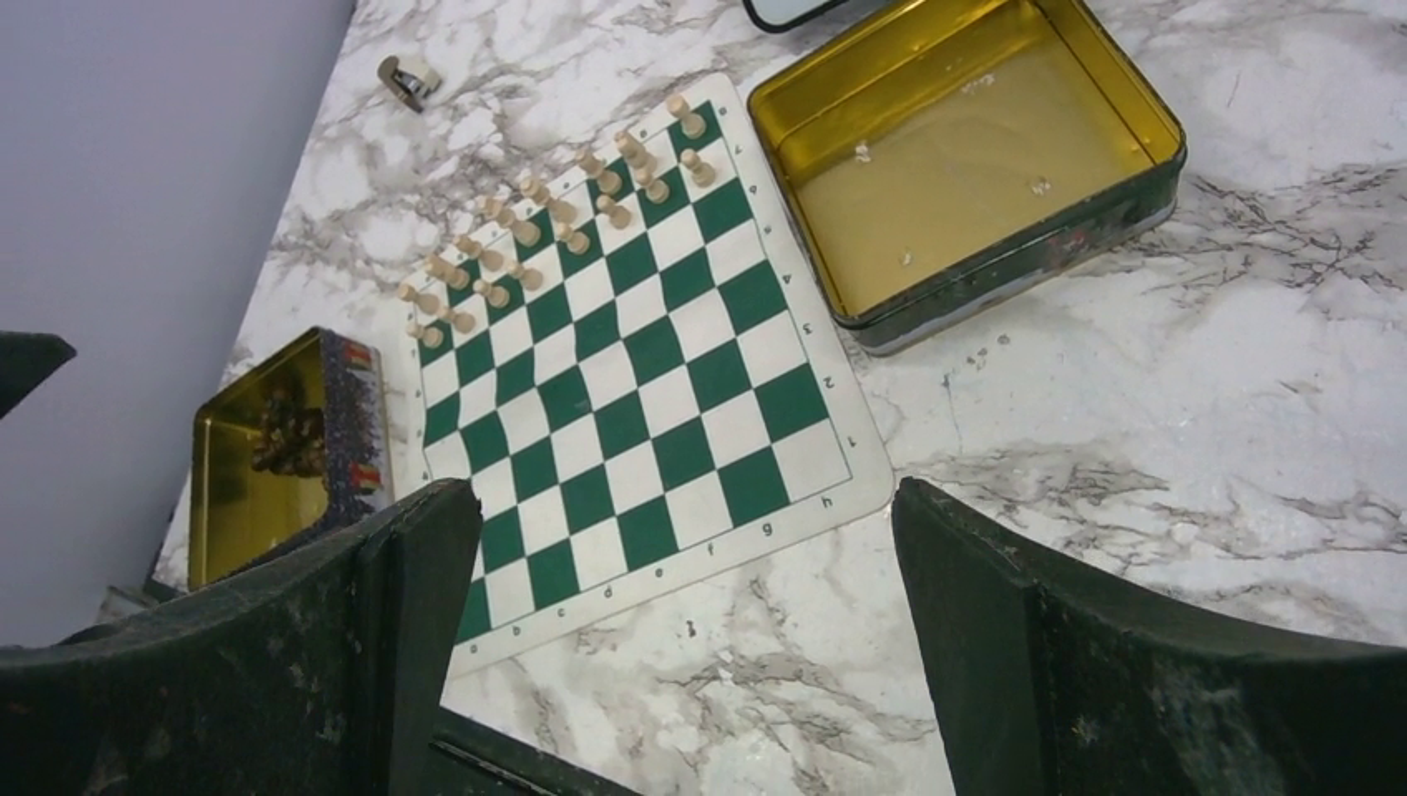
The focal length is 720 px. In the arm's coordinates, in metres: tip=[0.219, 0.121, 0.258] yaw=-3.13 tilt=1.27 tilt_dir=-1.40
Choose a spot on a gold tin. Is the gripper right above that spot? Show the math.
Gold tin: pixel (974, 141)
Going straight down, the gripper lands at: (931, 594)
Error right in the image ~ 0.056 m
Error up in the image ~ 0.244 m
Image right, in the arm's axes = (cos(yaw), sin(yaw)) = (cos(-3.13), sin(-3.13)) = (-1.000, -0.012)
Image up, in the arm's axes = (-sin(yaw), cos(yaw)) = (0.012, -1.000)
Move = error right * image right + error up * image up = 0.056 * (-1.000, -0.012) + 0.244 * (0.012, -1.000) = (-0.053, -0.245) m
New position = tip + move = (0.219, 0.121) + (-0.053, -0.245) = (0.166, -0.124) m
Distance to move = sqrt((-0.053)**2 + (-0.245)**2) = 0.251 m
Lined up (within 0.02 m)? 0.251 >= 0.02, so no
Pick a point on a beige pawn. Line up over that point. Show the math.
Beige pawn: pixel (608, 181)
Going straight down, the gripper lands at: (931, 594)
Error right in the image ~ -0.192 m
Error up in the image ~ 0.301 m
Image right, in the arm's axes = (cos(yaw), sin(yaw)) = (cos(-3.13), sin(-3.13)) = (-1.000, -0.012)
Image up, in the arm's axes = (-sin(yaw), cos(yaw)) = (0.012, -1.000)
Move = error right * image right + error up * image up = -0.192 * (-1.000, -0.012) + 0.301 * (0.012, -1.000) = (0.196, -0.299) m
New position = tip + move = (0.219, 0.121) + (0.196, -0.299) = (0.415, -0.178) m
Distance to move = sqrt(0.196**2 + (-0.299)**2) = 0.358 m
Already lined up (within 0.02 m)? 0.358 >= 0.02, so no
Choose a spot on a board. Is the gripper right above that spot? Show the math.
Board: pixel (642, 407)
Going straight down, the gripper lands at: (931, 594)
Error right in the image ~ -0.167 m
Error up in the image ~ 0.126 m
Image right, in the arm's axes = (cos(yaw), sin(yaw)) = (cos(-3.13), sin(-3.13)) = (-1.000, -0.012)
Image up, in the arm's axes = (-sin(yaw), cos(yaw)) = (0.012, -1.000)
Move = error right * image right + error up * image up = -0.167 * (-1.000, -0.012) + 0.126 * (0.012, -1.000) = (0.169, -0.124) m
New position = tip + move = (0.219, 0.121) + (0.169, -0.124) = (0.388, -0.003) m
Distance to move = sqrt(0.169**2 + (-0.124)**2) = 0.210 m
Lined up (within 0.02 m)? 0.210 >= 0.02, so no
